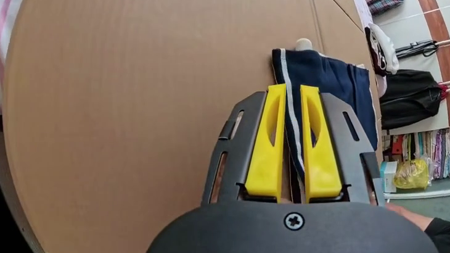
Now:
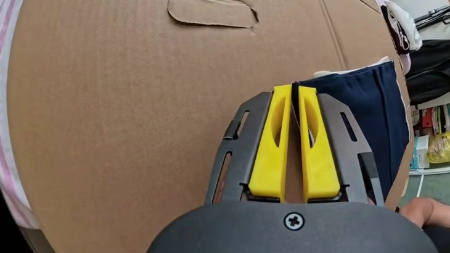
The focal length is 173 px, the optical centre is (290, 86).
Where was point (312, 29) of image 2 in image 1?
[300, 14]
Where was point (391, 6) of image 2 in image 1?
[374, 28]
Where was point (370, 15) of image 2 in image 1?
[353, 29]
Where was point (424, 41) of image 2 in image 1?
[402, 70]
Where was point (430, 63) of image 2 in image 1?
[405, 91]
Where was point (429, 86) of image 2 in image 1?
[402, 113]
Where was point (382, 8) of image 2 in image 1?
[366, 29]
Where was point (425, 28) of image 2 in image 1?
[405, 58]
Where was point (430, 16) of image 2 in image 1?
[411, 48]
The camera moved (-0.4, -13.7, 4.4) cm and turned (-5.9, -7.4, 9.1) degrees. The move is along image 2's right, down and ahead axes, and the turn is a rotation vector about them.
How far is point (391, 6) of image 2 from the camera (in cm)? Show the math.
In image 1: (374, 28)
Lens distortion: too large to triangulate
Depth by eye ≈ 134.4 cm
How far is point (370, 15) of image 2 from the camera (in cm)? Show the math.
In image 1: (353, 29)
Lens distortion: too large to triangulate
Depth by eye ≈ 93.8 cm
